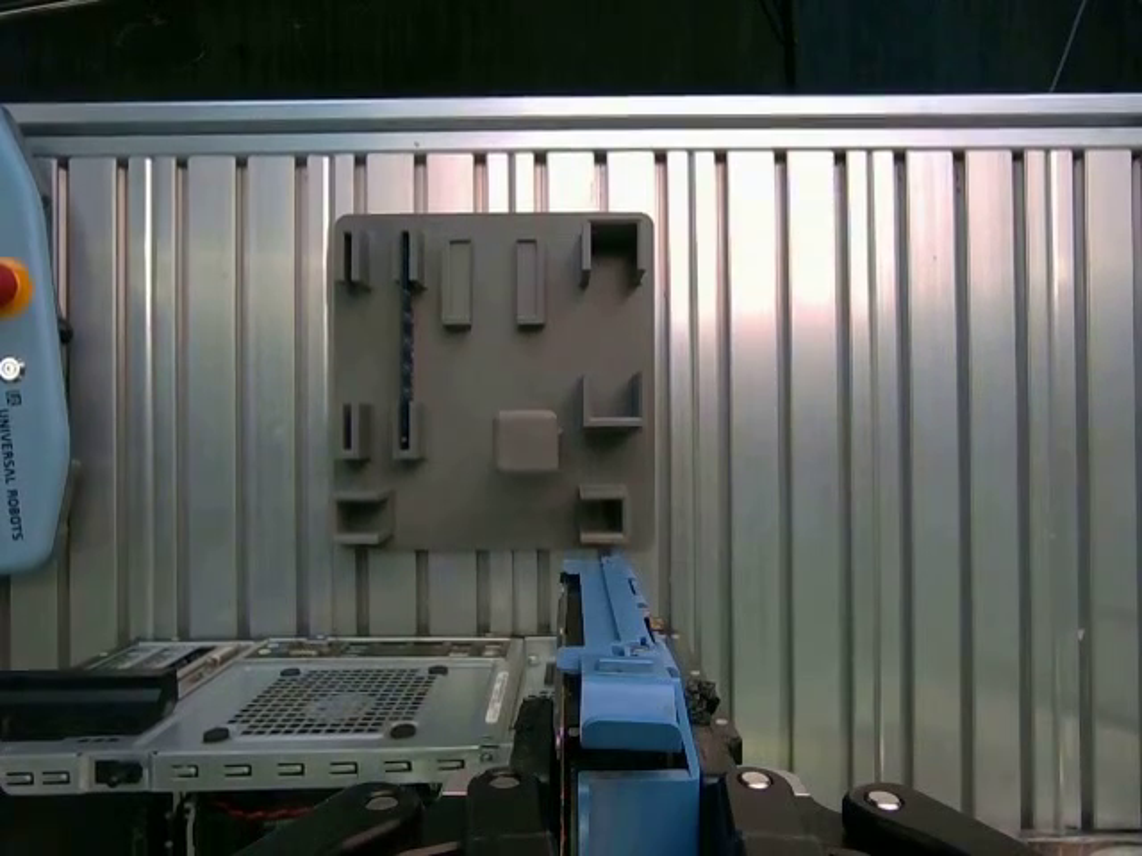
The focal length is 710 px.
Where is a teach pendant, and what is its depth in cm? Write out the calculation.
Position in the image: (27, 411)
Edges: (35, 181), (35, 567)
Size in the image = 567 - 181 = 386 px
Physical size ~ 23.7 cm
Depth = focal length * physical size / size in the image = 710 * 23.7 / 386 = 43.6 cm
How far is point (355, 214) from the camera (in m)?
0.45
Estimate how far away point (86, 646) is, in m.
0.46
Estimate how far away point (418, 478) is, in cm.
45.3
